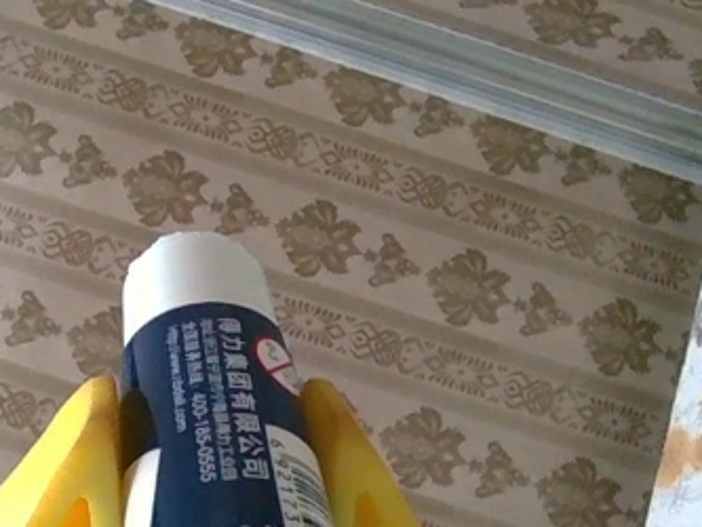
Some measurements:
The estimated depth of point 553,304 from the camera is 73.6 cm.
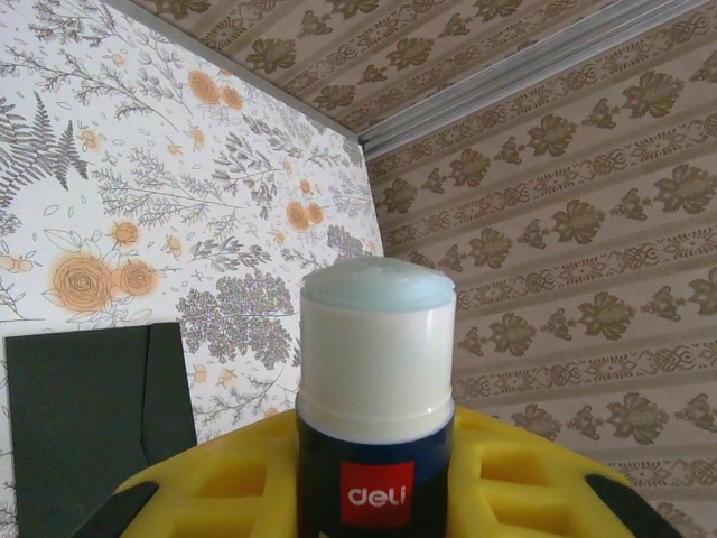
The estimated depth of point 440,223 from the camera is 75.8 cm.
